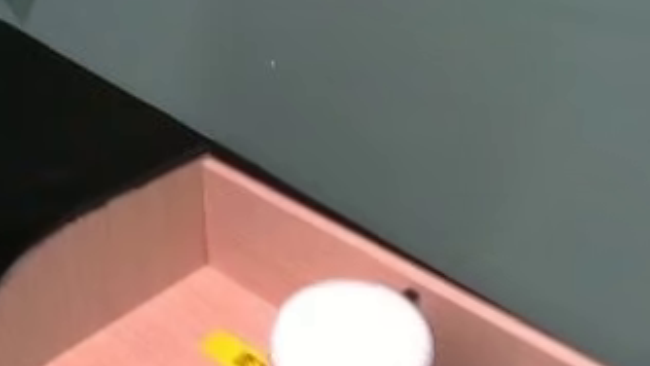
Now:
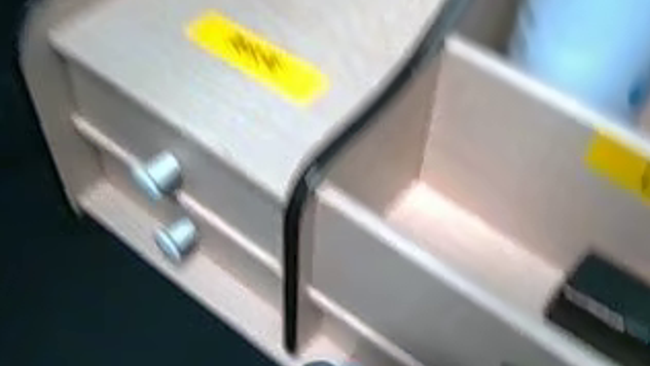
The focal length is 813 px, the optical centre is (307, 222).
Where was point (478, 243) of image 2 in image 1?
out of view
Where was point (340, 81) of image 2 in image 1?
out of view
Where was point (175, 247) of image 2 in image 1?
out of view
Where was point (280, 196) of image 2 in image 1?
out of view
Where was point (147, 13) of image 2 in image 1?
out of view
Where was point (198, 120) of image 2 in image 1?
out of view
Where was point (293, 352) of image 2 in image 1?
out of view
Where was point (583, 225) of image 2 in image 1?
out of view
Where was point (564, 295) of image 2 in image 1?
out of view
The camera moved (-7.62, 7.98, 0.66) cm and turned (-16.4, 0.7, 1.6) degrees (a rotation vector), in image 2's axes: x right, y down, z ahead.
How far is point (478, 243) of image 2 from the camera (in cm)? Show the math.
Match in image 1: out of view, so can't triangulate
Depth by eye ≈ 25.9 cm
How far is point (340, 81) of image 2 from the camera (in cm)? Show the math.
Match in image 1: out of view, so can't triangulate
Depth by eye ≈ 24.9 cm
